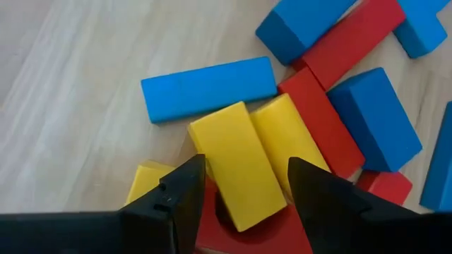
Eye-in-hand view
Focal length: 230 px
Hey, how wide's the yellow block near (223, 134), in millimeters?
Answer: The yellow block near (223, 134): about 29 mm.
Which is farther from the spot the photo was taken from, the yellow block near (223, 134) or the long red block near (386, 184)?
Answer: The long red block lies farther out.
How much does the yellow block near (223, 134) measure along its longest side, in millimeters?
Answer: My estimate is 58 mm.
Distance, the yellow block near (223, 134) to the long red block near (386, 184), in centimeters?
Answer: Best guess: 12.0 cm.
